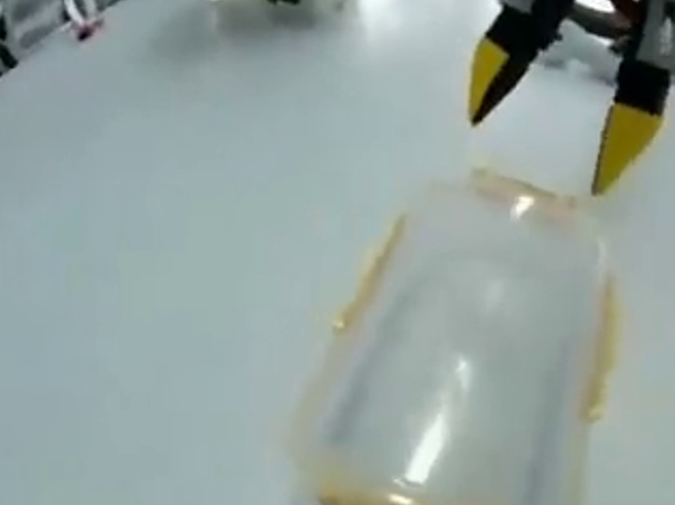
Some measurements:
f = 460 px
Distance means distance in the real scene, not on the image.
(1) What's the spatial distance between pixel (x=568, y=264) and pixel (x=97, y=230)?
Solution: Estimated: 36.6 cm.
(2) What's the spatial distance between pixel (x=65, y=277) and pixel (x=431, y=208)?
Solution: Estimated: 28.8 cm.
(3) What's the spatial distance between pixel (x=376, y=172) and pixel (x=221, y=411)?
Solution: Estimated: 21.5 cm.
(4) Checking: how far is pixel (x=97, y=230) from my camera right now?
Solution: 34.4 cm, roughly.
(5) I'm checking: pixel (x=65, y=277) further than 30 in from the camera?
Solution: No
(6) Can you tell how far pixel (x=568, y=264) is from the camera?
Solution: Depth: 28.3 cm.
